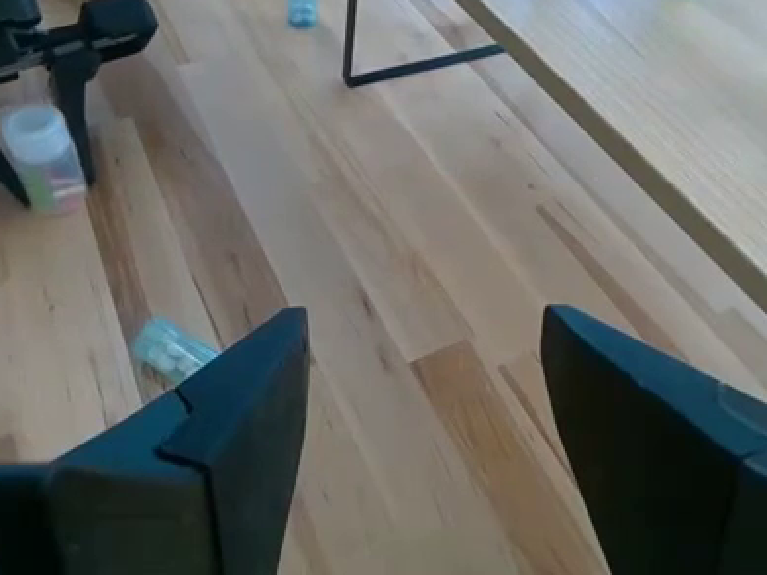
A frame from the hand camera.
The white cap located at <34, 124> lies to the gripper's left.
To be level with the white cap located at <34, 124>, the gripper must still advance 25.2cm.
